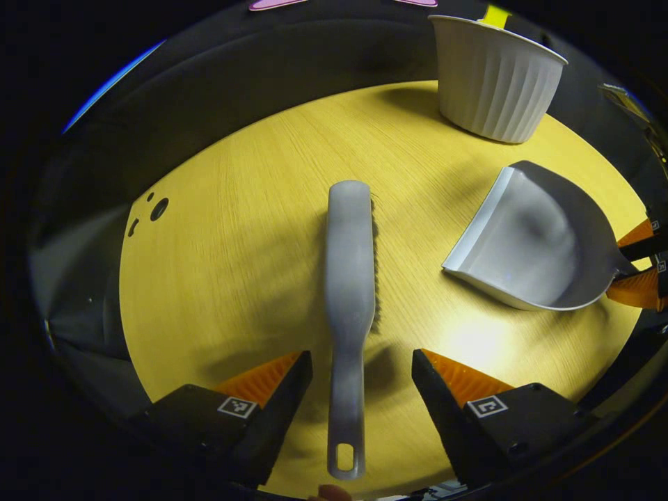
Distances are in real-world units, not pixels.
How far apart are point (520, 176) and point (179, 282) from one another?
1.622ft

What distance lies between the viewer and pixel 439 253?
205 mm

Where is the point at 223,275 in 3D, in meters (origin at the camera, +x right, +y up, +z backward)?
(-0.133, -0.032, -0.241)

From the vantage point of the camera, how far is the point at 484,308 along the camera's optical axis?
17.1cm

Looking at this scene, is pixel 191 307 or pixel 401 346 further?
pixel 191 307

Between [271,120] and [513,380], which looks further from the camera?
[271,120]

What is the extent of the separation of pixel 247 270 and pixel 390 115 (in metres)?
0.362

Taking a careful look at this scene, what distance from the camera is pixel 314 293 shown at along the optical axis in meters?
0.213

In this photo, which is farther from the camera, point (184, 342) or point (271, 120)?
point (271, 120)

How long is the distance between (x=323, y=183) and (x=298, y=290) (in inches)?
5.95

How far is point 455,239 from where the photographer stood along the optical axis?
0.208 m

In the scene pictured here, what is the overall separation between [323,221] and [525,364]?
0.937 feet

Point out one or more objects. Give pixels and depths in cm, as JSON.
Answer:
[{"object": "desktop", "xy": [229, 278], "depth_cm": 23.7}]

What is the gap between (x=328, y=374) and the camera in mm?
174

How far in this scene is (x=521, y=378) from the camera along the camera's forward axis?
0.414ft

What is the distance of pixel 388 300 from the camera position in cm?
19.6

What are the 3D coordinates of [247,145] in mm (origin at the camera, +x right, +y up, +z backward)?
(-164, 217, -345)

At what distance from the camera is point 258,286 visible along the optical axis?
22.8 centimetres
